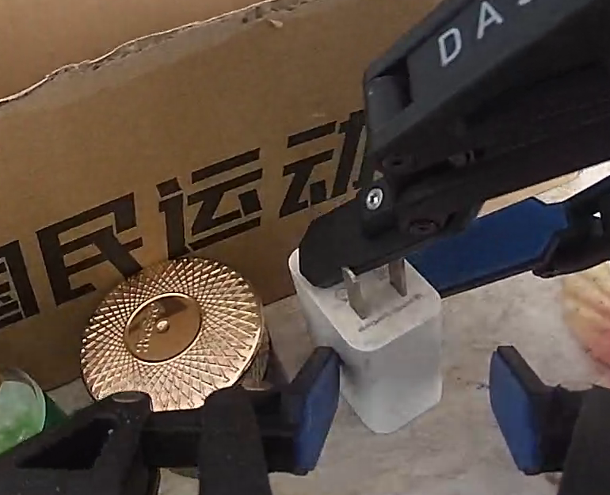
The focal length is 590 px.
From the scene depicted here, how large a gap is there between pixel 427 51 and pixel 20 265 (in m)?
0.14

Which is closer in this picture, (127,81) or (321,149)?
(127,81)

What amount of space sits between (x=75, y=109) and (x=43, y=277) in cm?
5.7

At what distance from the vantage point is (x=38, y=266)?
167 mm

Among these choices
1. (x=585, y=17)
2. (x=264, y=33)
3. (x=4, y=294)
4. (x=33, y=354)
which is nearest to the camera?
(x=585, y=17)

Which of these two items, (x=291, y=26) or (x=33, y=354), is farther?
(x=33, y=354)

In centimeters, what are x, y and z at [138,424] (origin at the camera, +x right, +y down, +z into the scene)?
(-2.8, 2.8, 9.0)

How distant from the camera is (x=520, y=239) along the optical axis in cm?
14.6

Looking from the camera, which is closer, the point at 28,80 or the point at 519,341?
the point at 519,341

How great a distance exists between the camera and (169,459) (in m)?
0.09

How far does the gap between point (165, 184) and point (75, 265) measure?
0.128ft

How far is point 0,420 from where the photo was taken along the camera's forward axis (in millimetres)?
130

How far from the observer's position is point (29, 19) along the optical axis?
302 mm

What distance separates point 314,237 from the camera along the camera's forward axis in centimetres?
15.1

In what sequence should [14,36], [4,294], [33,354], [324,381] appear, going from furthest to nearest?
[14,36] > [33,354] > [4,294] > [324,381]

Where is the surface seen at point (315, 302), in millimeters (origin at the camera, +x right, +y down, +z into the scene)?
(3, 14, 151)

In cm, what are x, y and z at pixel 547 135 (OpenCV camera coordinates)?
(4.0, -1.9, 9.0)

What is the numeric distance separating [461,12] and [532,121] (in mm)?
20

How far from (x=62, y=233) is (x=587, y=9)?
149mm

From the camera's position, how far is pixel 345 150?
7.06 inches

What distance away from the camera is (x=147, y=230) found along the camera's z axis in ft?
0.57

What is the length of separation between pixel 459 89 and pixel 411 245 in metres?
0.05

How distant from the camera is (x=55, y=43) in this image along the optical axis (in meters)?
0.32
